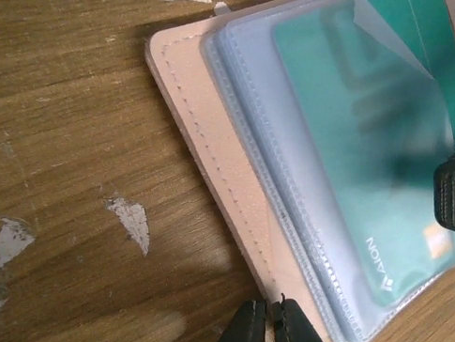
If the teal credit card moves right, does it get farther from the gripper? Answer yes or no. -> yes
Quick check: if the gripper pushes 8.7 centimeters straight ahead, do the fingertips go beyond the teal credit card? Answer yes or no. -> yes
